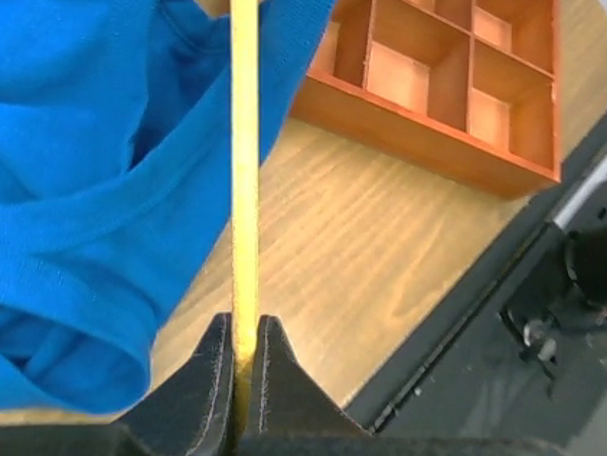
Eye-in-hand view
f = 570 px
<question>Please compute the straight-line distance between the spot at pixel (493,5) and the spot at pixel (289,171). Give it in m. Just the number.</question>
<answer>0.264</answer>
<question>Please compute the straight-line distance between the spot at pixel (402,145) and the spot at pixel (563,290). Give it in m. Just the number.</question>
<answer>0.181</answer>
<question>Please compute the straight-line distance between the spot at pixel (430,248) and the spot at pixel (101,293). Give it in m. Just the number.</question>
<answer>0.241</answer>
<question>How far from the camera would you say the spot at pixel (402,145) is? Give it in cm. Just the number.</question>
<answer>40.7</answer>
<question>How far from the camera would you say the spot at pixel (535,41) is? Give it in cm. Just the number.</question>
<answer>48.5</answer>
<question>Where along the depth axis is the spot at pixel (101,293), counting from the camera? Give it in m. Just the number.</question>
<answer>0.272</answer>
